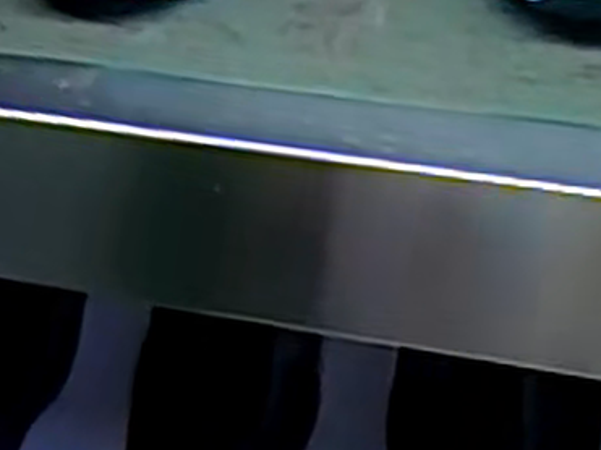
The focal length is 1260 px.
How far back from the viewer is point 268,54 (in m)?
0.53

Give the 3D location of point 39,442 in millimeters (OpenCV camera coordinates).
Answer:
(-194, 162, 925)

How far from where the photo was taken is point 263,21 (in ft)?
1.80

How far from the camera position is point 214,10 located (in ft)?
1.82

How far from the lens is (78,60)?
525 mm

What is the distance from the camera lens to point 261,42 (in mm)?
536

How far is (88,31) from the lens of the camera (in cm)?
54.5

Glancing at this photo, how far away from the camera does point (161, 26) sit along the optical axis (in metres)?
0.55

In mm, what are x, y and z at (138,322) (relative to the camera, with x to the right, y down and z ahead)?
(-123, 74, 942)

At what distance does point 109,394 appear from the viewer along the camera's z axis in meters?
0.94

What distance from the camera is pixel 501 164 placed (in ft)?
1.58
